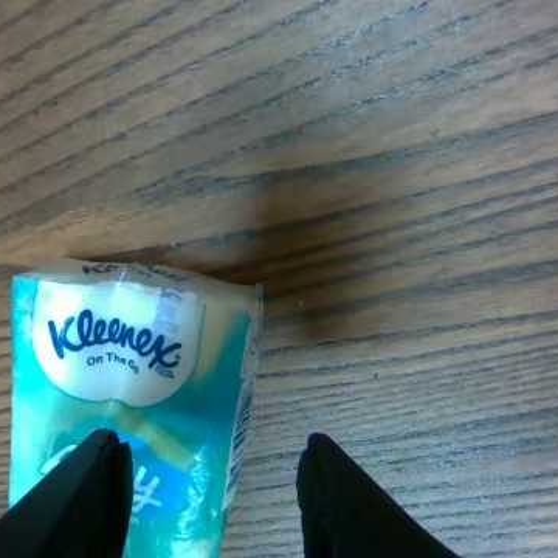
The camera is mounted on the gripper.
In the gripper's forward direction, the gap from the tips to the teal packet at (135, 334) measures 0.5 in.
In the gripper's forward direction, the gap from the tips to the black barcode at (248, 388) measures 0.7 in.
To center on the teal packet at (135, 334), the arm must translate left.
